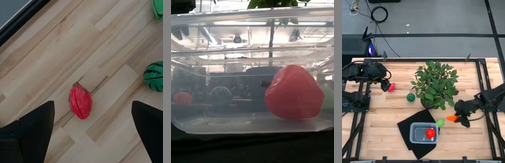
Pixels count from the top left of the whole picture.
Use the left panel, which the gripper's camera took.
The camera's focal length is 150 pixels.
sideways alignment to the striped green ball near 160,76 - 140 millimeters to the right.
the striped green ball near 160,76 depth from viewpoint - 279 millimeters.
